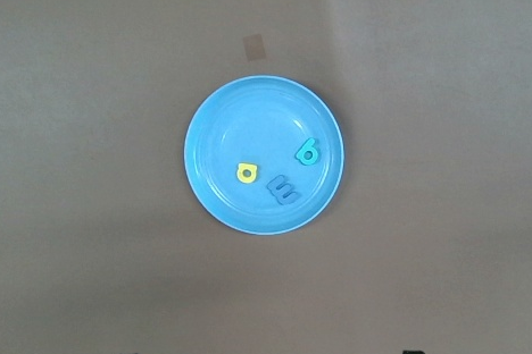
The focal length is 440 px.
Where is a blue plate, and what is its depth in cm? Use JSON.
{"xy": [264, 144], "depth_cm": 56.3}
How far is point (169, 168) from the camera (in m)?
0.57
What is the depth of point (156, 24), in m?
0.54
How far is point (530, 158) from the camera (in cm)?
57.1
